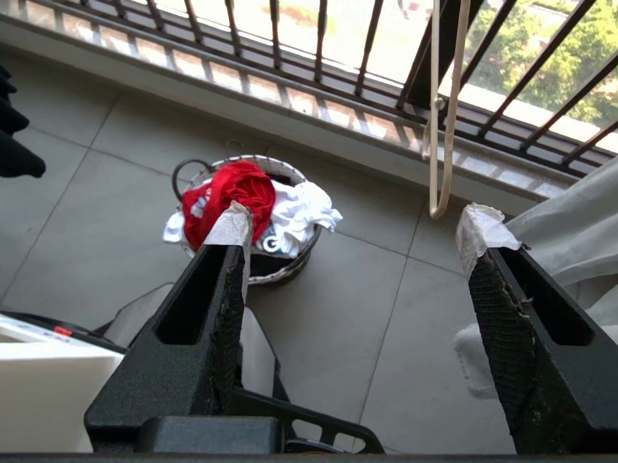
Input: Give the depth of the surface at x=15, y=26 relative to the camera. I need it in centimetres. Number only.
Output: 143.9
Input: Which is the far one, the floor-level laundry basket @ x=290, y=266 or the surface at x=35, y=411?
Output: floor-level laundry basket @ x=290, y=266
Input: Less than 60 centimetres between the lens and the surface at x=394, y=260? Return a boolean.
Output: false
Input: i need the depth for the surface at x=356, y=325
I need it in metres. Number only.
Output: 1.338
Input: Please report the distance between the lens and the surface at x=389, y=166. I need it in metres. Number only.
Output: 1.368
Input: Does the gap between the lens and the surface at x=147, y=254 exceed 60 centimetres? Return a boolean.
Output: true
